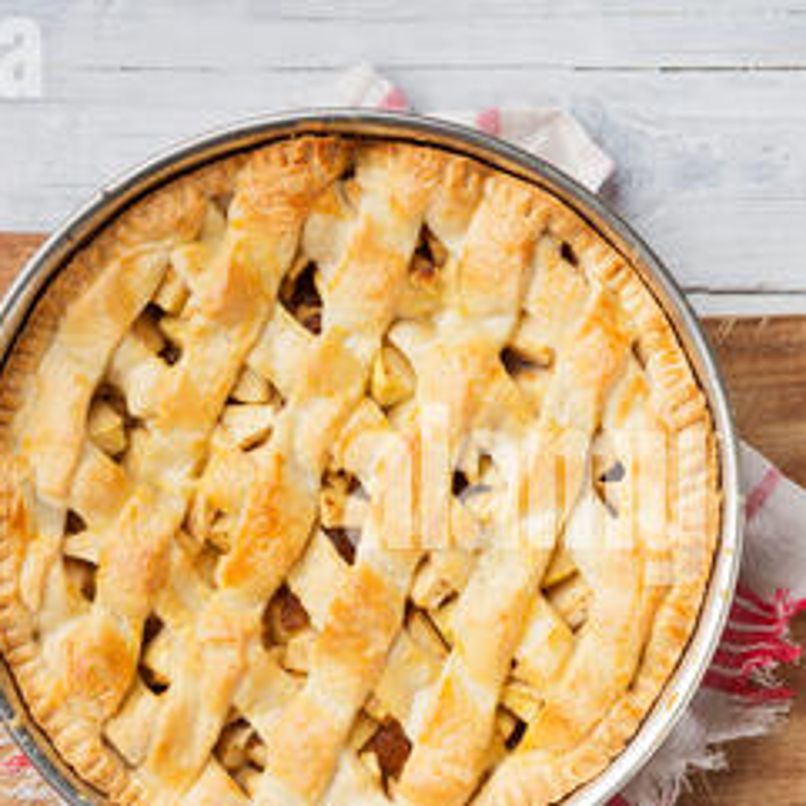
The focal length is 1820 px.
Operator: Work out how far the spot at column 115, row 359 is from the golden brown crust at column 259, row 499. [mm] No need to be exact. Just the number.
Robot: 62
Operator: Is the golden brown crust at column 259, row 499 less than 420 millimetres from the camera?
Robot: No
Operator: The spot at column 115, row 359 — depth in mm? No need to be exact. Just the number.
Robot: 547
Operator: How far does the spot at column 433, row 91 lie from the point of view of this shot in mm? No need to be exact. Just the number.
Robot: 606
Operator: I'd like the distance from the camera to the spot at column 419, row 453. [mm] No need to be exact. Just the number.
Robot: 542
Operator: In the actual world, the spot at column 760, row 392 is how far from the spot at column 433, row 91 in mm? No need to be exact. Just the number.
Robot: 148
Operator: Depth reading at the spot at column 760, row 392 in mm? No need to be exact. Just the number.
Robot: 592
